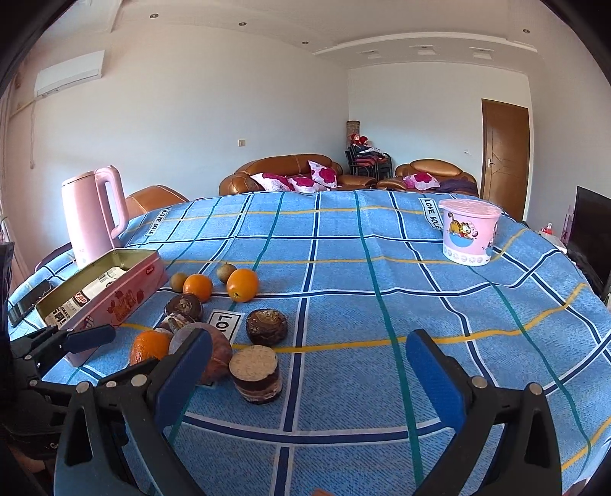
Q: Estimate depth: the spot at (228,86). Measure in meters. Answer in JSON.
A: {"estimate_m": 2.13}
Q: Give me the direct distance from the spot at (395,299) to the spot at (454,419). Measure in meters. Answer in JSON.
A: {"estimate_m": 0.18}
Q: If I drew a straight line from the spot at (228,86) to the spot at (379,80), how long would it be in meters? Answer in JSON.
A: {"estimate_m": 2.84}
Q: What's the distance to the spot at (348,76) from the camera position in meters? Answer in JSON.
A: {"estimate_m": 3.55}
